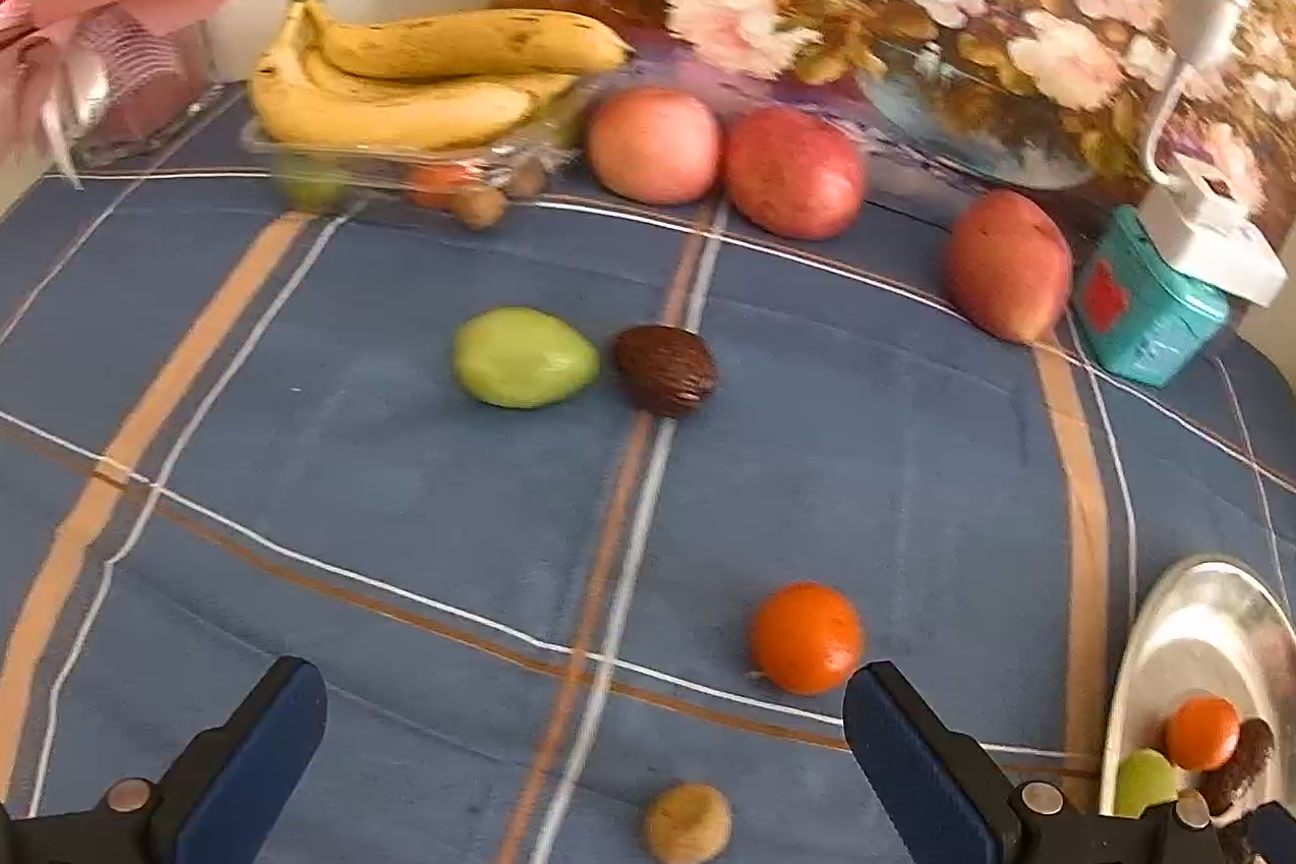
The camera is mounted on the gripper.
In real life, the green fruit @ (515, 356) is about 2 in long.
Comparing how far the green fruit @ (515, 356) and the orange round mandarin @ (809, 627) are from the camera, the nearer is the orange round mandarin.
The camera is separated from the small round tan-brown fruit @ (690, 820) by 6 in.
